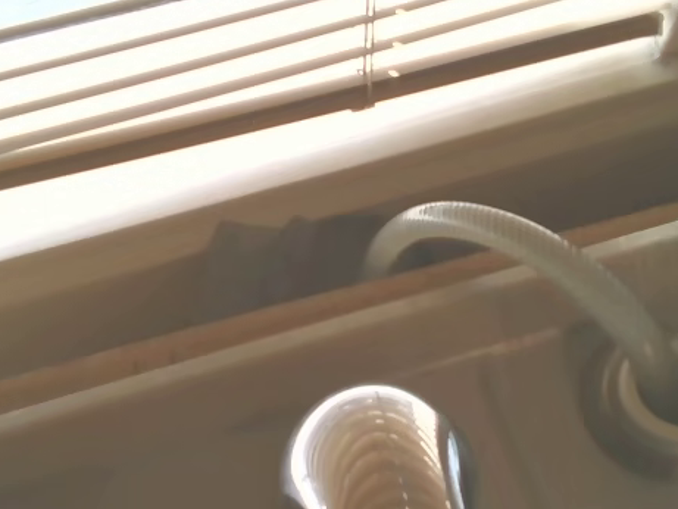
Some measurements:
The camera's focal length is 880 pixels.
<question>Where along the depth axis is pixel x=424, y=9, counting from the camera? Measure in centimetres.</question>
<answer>about 37.4 cm</answer>
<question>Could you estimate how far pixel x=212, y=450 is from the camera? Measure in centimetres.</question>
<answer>about 28.4 cm</answer>
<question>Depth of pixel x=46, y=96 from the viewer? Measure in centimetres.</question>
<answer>about 34.7 cm</answer>
